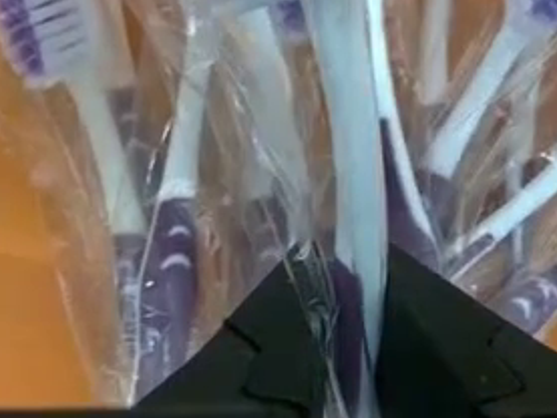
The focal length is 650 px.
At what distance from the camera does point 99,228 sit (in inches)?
5.74

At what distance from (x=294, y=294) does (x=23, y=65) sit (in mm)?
60

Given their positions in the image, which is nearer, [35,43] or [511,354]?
[511,354]

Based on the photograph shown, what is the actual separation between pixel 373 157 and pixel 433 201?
2.6cm

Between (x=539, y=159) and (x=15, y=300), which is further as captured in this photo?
(x=15, y=300)

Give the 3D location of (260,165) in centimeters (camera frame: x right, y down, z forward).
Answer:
(-0.3, -0.7, 10.8)

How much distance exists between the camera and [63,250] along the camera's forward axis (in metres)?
0.158

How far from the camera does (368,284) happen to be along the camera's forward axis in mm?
95

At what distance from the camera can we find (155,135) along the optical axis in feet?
0.410

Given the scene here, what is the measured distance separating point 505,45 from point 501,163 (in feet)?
0.081

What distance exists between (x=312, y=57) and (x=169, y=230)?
0.148 feet

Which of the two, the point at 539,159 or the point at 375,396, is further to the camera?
the point at 539,159

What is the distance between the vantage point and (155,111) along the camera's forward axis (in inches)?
4.85

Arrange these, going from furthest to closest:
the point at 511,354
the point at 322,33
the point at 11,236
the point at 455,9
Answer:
the point at 11,236 → the point at 455,9 → the point at 322,33 → the point at 511,354

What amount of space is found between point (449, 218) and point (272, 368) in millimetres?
73

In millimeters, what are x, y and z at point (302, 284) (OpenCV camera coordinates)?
(3, 10, 89)

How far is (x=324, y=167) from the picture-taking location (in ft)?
0.352

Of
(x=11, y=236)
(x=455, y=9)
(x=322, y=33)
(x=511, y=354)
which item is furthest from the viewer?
(x=11, y=236)

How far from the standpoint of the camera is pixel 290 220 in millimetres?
110

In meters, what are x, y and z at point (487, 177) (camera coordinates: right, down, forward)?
(0.042, -0.006, 0.130)

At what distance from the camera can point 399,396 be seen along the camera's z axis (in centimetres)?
8.6

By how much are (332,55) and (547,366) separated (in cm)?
5.4

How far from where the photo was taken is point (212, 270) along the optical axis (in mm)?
126
